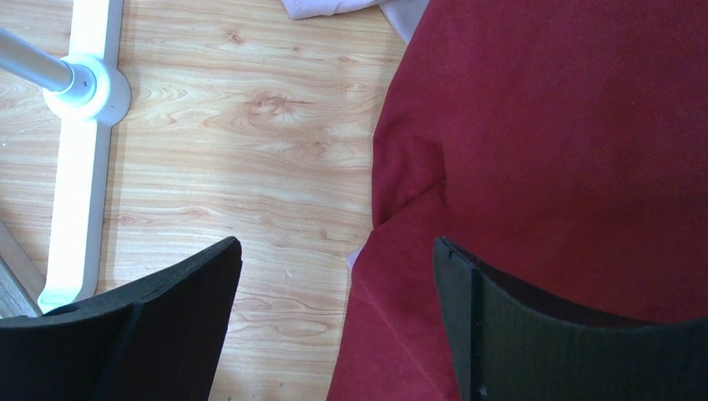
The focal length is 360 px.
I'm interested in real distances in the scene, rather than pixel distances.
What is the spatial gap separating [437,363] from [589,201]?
114mm

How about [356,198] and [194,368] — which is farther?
[356,198]

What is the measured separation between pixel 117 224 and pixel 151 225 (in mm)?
30

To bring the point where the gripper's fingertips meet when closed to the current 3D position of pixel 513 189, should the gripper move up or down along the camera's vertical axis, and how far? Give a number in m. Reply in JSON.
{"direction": "up", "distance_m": 0.024}

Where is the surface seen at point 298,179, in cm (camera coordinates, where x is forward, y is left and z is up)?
(31.8, 4.6, 1.7)

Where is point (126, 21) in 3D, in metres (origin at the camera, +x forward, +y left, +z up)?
(0.325, 0.205, 0.162)

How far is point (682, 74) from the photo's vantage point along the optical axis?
0.112 metres

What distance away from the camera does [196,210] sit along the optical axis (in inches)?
12.41

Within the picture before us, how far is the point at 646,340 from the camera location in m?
0.044

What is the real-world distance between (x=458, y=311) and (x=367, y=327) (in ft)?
0.566

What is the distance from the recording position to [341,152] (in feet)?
1.052

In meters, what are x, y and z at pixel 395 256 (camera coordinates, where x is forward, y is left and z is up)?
(0.258, -0.032, -0.042)

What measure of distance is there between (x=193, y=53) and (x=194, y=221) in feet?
0.499

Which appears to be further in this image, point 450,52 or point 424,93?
point 424,93

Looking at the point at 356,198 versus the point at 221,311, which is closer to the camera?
the point at 221,311

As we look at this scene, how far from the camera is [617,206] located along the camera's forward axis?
140 millimetres

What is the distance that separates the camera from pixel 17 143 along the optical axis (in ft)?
1.036

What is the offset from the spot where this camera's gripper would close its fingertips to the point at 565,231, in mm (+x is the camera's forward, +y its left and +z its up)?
(19, -107, 4)

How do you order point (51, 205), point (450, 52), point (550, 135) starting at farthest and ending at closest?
point (51, 205)
point (450, 52)
point (550, 135)

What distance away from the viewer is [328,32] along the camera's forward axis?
1.074 feet

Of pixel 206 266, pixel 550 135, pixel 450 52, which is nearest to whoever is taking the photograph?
pixel 206 266

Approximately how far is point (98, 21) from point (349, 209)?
26.9 centimetres

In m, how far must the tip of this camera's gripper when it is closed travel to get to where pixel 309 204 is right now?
0.172

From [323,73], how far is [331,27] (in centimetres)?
4.5

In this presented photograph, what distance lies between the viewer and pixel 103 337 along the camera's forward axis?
2.61 inches

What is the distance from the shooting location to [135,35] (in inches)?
12.76

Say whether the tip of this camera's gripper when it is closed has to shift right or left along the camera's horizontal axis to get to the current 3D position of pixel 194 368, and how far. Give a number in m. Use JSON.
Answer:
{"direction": "left", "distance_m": 0.040}
